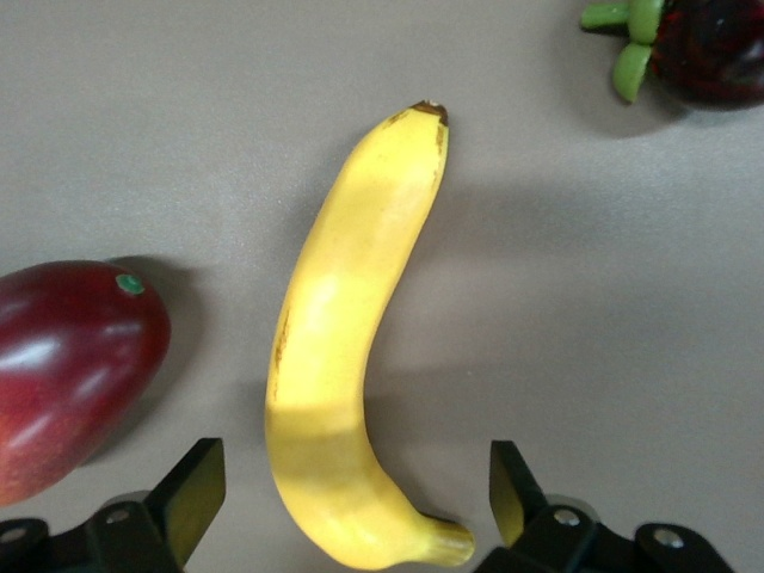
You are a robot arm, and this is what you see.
Input: Suppose a camera move to centre the glossy red fruit at pixel (66, 370) is too large. Which side of centre will the glossy red fruit at pixel (66, 370) end up on, right or left?
Output: Right
Input: With x increasing rightward in the image, would sorting the list [the banana, the glossy red fruit at pixel (66, 370)] by ascending x leave it unchanged?
Output: No
